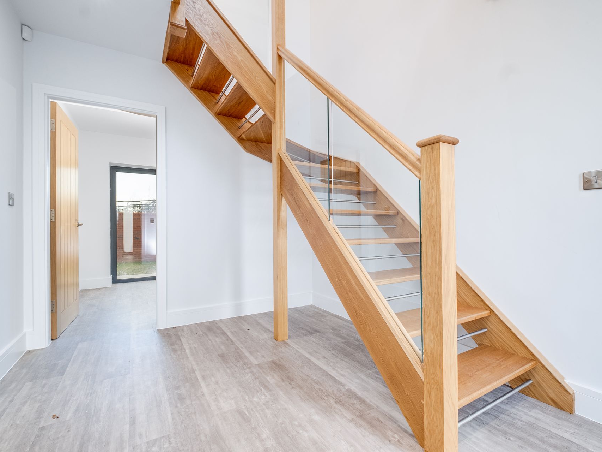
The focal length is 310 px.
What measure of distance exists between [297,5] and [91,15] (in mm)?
2329

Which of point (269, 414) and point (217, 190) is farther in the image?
point (217, 190)

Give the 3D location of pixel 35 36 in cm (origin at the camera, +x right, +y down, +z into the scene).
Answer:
(-207, -148, 247)

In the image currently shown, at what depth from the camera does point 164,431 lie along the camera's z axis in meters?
1.41

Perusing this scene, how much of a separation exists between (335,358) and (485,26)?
7.65 feet

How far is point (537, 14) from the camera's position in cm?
160

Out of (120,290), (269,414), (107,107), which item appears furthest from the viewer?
(120,290)

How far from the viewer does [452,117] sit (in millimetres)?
2062

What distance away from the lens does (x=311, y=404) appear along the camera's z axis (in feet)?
5.25

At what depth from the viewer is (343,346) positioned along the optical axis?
2366 mm

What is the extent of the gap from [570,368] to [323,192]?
5.24ft

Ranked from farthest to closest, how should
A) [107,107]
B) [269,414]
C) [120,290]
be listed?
[120,290] > [107,107] > [269,414]

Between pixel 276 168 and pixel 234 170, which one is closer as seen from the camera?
pixel 276 168

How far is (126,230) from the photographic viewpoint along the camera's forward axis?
17.6 feet

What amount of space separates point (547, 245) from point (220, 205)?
2645 mm

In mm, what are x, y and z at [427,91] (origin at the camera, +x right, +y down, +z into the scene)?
(930, -984, 2233)

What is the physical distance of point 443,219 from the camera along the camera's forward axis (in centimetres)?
118

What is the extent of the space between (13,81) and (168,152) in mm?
1096

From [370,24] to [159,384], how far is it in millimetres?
3252

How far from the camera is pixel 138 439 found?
1.36 m

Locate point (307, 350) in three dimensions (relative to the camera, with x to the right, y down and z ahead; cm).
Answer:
(5, 92, 230)

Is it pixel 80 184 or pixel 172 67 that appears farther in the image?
pixel 80 184

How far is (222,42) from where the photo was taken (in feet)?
7.51
